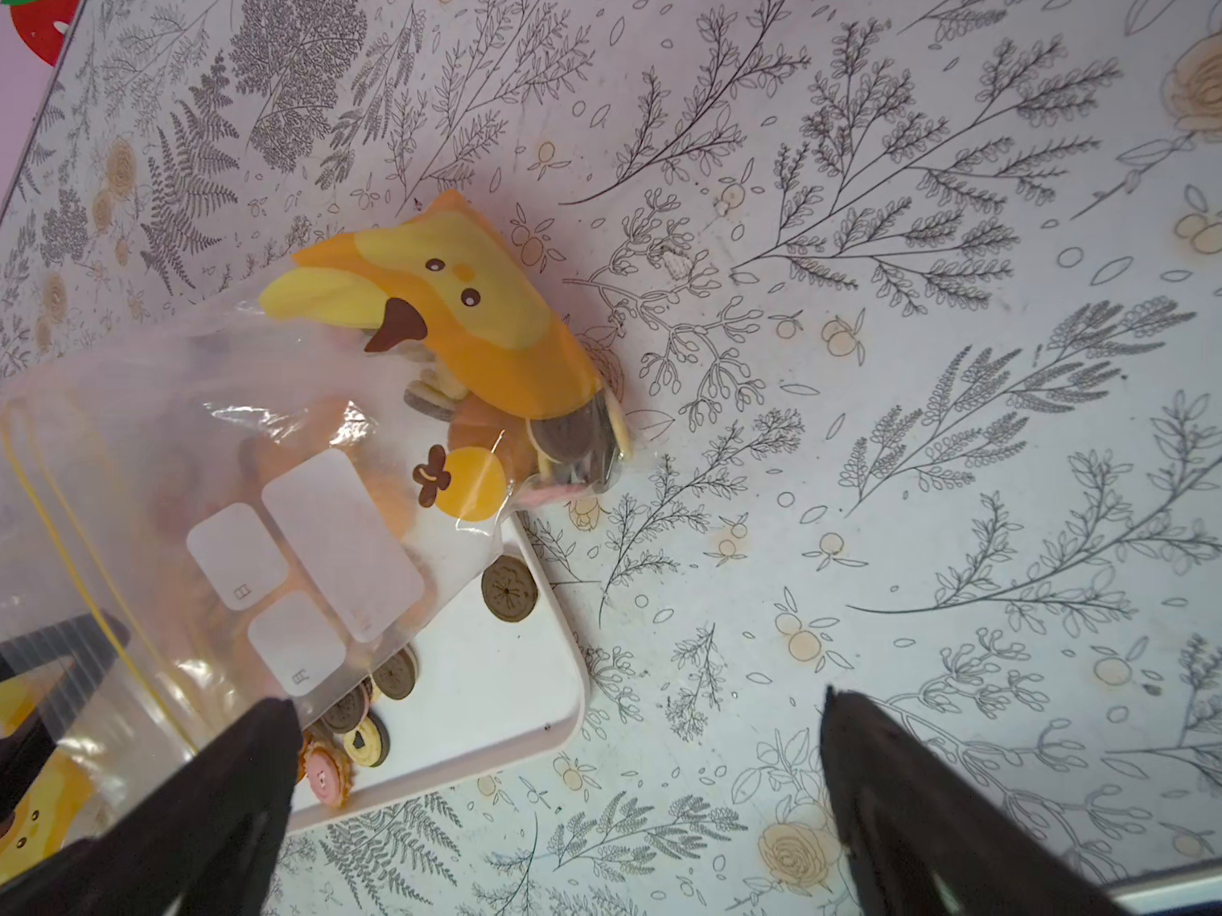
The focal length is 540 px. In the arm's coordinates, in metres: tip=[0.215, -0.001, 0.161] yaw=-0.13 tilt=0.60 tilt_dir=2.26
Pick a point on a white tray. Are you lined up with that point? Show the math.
White tray: pixel (495, 706)
Spot straight below the gripper: (721, 527)
Gap right in the image ≈ -0.116 m
Gap up in the image ≈ -0.106 m
Image right, in the arm's axes = (cos(yaw), sin(yaw)) = (cos(-0.13), sin(-0.13)) = (0.992, -0.130)
Image up, in the arm's axes = (-sin(yaw), cos(yaw)) = (0.130, 0.992)
Move = gap right * image right + gap up * image up = -0.116 * (0.992, -0.130) + (-0.106) * (0.130, 0.992) = (-0.129, -0.090) m
Goal = tip + move = (0.215, -0.001) + (-0.129, -0.090) = (0.086, -0.091) m
Length of the move = sqrt((-0.129)^2 + (-0.090)^2) = 0.157 m
Lined up (within 0.02 m)? 0.157 >= 0.02, so no
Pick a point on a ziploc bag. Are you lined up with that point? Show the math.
Ziploc bag: pixel (248, 482)
Spot straight below the gripper: (721, 527)
Gap right in the image ≈ -0.124 m
Gap up in the image ≈ 0.027 m
Image right, in the arm's axes = (cos(yaw), sin(yaw)) = (cos(-0.13), sin(-0.13)) = (0.992, -0.130)
Image up, in the arm's axes = (-sin(yaw), cos(yaw)) = (0.130, 0.992)
Move = gap right * image right + gap up * image up = -0.124 * (0.992, -0.130) + 0.027 * (0.130, 0.992) = (-0.119, 0.043) m
Goal = tip + move = (0.215, -0.001) + (-0.119, 0.043) = (0.096, 0.042) m
Length of the move = sqrt((-0.119)^2 + 0.043^2) = 0.127 m
Lined up (within 0.02 m)? 0.127 >= 0.02, so no
